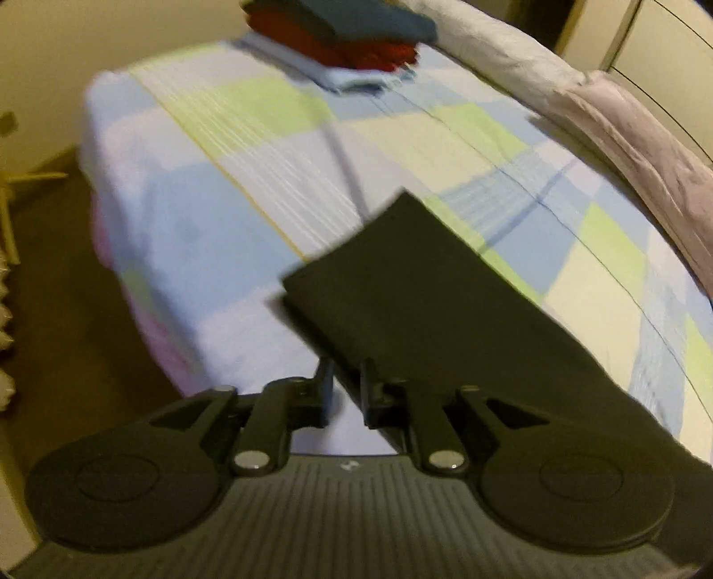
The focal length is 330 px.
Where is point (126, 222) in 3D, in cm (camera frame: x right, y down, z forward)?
(-17.9, -5.3, 22.2)

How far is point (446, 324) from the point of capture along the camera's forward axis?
217 millimetres

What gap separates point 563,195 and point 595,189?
0.14 m

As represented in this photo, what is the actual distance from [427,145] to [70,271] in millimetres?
1091

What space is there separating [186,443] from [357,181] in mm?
266

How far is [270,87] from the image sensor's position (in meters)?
0.36

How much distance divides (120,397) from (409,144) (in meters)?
0.83

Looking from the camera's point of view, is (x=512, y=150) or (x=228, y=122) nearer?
(x=228, y=122)

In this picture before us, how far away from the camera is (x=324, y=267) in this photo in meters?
0.21

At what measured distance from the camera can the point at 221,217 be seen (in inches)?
9.20

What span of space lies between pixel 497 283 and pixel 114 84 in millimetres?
556

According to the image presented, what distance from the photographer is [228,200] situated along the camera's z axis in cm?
24.4

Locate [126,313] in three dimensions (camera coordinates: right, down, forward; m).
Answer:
(-0.619, 0.073, 0.780)

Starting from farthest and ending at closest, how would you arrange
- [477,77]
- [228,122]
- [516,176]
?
[477,77] > [516,176] > [228,122]

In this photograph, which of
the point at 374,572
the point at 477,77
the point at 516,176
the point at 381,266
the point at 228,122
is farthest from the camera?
the point at 477,77

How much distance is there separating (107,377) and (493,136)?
39.28 inches

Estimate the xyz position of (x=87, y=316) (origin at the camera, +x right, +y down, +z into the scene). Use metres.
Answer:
(-0.755, 0.085, 0.744)

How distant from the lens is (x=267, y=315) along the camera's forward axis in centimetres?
20.2

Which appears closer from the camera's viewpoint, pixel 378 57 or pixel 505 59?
pixel 378 57

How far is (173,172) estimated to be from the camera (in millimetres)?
248

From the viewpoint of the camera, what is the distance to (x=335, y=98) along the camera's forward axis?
0.39 m

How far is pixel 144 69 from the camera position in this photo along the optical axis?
35.7 cm

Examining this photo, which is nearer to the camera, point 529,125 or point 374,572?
point 374,572
